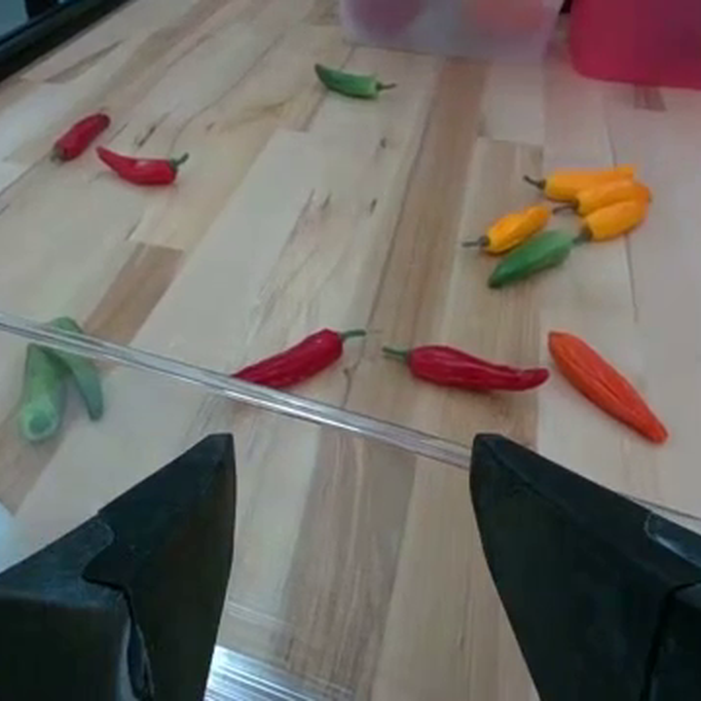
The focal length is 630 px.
[request] Where does the red chilli at (442, 367) sit laterally compared with the fingertips?
[reply] right 4.9 cm
